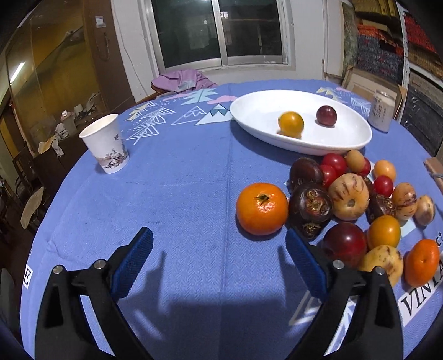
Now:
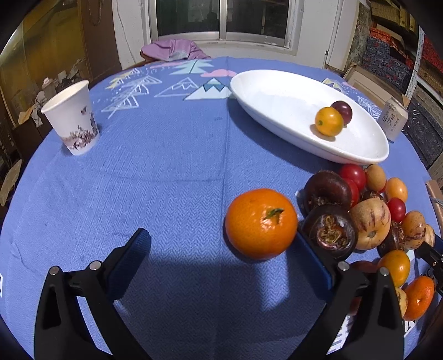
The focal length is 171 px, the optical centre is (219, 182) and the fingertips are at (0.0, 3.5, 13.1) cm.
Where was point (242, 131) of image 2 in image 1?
[242, 144]
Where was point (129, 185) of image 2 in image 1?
[158, 189]
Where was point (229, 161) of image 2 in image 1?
[232, 166]
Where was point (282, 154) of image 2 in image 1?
[274, 157]
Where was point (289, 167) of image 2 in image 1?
[280, 166]
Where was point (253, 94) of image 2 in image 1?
[249, 114]
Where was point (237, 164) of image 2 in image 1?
[238, 168]
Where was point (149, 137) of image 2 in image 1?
[170, 156]
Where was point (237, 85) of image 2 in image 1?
[236, 109]
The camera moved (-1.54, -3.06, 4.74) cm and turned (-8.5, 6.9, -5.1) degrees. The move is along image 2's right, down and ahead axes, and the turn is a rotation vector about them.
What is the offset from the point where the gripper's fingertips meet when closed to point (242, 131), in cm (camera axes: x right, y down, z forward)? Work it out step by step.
In image 1: (242, 144)
Lens distortion: small
With the camera's turn undone = (242, 144) rotated by (8.5, -6.9, 5.1) degrees = (226, 118)
Shift in x = 226 - 242 = -16 px
Pixels from centre = 226 - 219 = 7 px
Depth = (focal length * move right - pixels from centre * move ahead) / shift = (171 * (-1.54) - 7 * 4.74) / (-16) = (-263.34 - 33.18) / (-16) = -296.52 / (-16) = 18.5 cm
Right of the camera ~ 2.6 cm
Down from the camera ~ -5.8 cm
Offset = (right, down, depth) - fingertips = (2.6, -5.8, 18.5) - (0.0, 3.5, 13.1) = (2.6, -9.3, 5.4) cm
Would closing now pinch that exact spot? no
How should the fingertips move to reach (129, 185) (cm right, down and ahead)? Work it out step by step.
In image 1: (158, 189)
Lens distortion: large, but it has little effect on this depth
With the camera's turn undone = (158, 189) rotated by (8.5, -6.9, 5.1) degrees = (134, 156)
Shift in y = 156 - 185 = -29 px
Pixels from centre = 156 - 182 = -26 px
Depth = (focal length * move down - pixels from centre * move ahead) / shift = (171 * (-3.06) - (-26) * 4.74) / (-29) = (-523.26 - (-123.24)) / (-29) = -400.02 / (-29) = 13.8 cm
Right of the camera ~ -8.0 cm
Down from the camera ~ 0.2 cm
Offset = (right, down, depth) - fingertips = (-8.0, 0.2, 13.8) - (0.0, 3.5, 13.1) = (-8.0, -3.3, 0.7) cm
Would closing now pinch that exact spot? no
